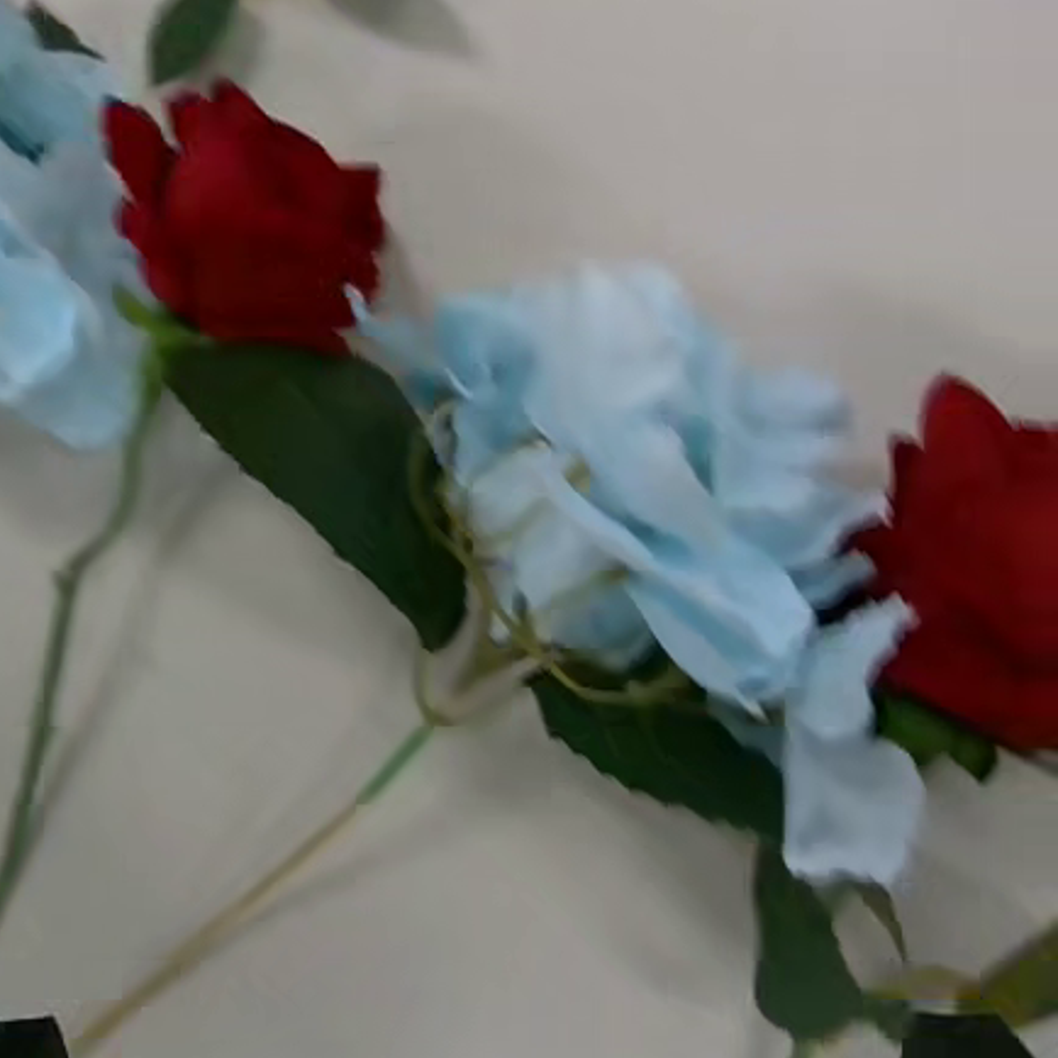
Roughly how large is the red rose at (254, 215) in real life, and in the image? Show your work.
Physical size: about 6.9 cm
Opposite edges: (125, 200), (384, 230)
Apparent size = sqrt((384 - 125)^2 + (230 - 200)^2) = 261 px
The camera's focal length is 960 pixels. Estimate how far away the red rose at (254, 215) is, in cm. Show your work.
Distance from the camera = focal length * physical size / apparent size = 960 * 6.9 / 261 = 25.4 cm
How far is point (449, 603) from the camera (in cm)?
25.9
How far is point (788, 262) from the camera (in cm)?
26.5
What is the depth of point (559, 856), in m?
0.256
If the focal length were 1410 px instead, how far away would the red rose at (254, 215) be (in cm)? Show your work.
Distance from the camera = focal length * physical size / apparent size = 1410 * 6.9 / 261 = 37.3 cm
